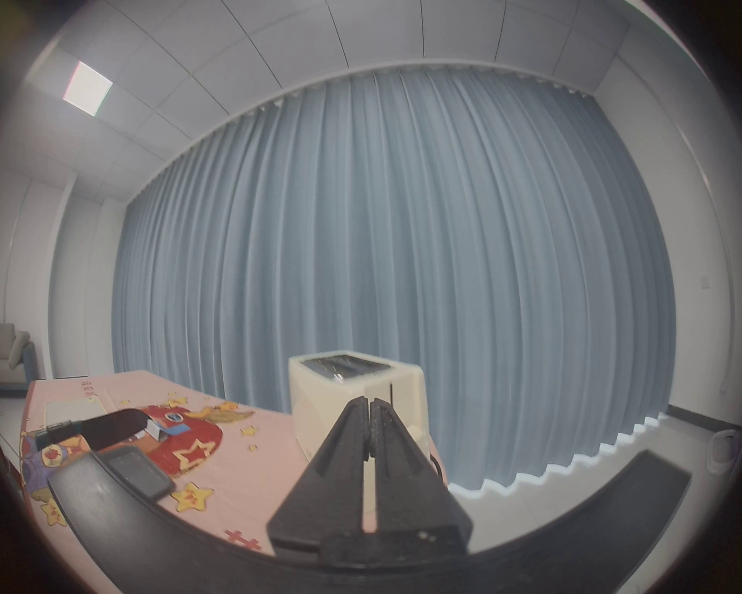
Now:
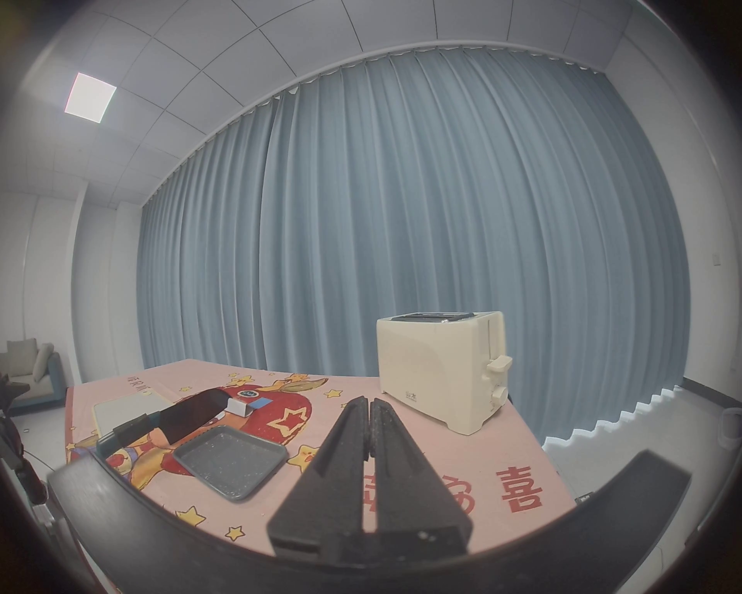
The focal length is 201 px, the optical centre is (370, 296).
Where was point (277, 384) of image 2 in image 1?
[204, 411]
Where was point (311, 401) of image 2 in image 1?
[223, 436]
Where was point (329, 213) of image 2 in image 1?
[294, 230]
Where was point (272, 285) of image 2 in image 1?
[233, 301]
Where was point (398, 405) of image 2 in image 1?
[303, 457]
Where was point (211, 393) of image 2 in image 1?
[135, 411]
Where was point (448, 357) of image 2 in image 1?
[329, 425]
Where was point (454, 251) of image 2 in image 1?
[418, 276]
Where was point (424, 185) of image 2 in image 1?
[391, 205]
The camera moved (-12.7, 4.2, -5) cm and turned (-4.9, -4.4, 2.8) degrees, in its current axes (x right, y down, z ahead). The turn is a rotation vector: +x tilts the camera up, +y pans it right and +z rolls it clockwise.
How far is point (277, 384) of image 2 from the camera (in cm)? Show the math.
Same point in image 1: (204, 411)
Lens distortion: too large to triangulate
Depth ≈ 47.4 cm
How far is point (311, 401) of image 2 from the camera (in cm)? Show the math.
Same point in image 1: (223, 436)
Lens distortion: too large to triangulate
Depth ≈ 38.2 cm
